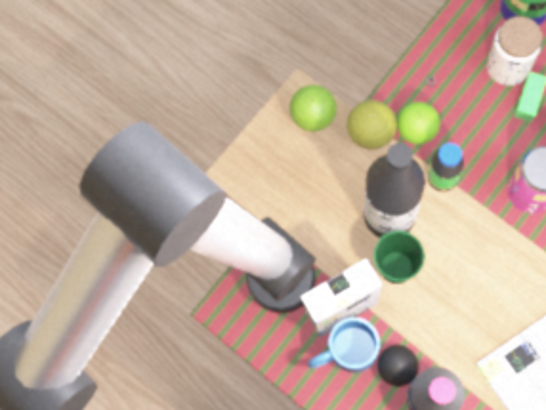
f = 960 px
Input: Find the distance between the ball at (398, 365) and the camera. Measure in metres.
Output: 1.31
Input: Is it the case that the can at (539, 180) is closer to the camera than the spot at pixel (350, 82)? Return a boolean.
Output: True
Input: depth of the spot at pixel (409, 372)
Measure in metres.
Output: 1.31
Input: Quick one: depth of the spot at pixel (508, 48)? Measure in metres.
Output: 1.35
